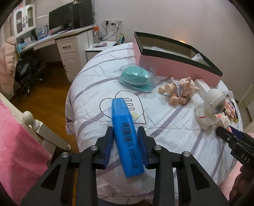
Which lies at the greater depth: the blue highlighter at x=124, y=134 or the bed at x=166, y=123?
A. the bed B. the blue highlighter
A
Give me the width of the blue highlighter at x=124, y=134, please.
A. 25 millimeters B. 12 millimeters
A
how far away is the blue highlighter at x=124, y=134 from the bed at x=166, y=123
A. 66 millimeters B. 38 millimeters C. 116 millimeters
A
